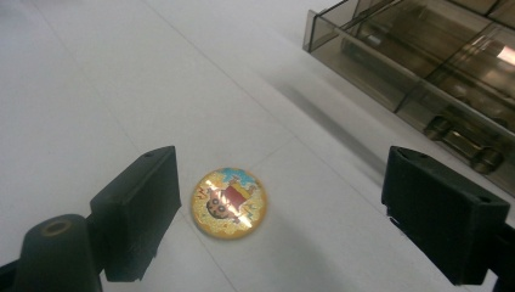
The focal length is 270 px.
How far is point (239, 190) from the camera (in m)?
0.157
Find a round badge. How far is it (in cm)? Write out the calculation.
Position in the image: (230, 195)
Endpoints: (192, 203), (266, 203)
Size in pixels = 266 - 192 = 74 px
Physical size ~ 4.3 cm
Depth = focal length * physical size / size in pixels = 270 * 4.3 / 74 = 15.7 cm
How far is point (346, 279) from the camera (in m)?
0.140
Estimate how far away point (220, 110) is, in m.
0.200
